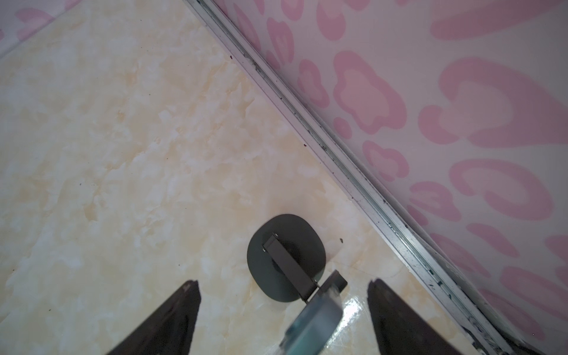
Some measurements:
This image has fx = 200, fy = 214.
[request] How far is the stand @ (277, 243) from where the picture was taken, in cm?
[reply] It's about 20.1 cm away.
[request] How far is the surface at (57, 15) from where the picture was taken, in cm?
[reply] It's about 29.0 cm away.
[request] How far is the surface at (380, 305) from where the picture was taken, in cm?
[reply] It's about 8.2 cm away.
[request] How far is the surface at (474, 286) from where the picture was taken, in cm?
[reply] It's about 25.4 cm away.
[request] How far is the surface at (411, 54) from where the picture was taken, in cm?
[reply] It's about 14.0 cm away.
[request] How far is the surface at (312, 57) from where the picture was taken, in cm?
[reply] It's about 22.6 cm away.
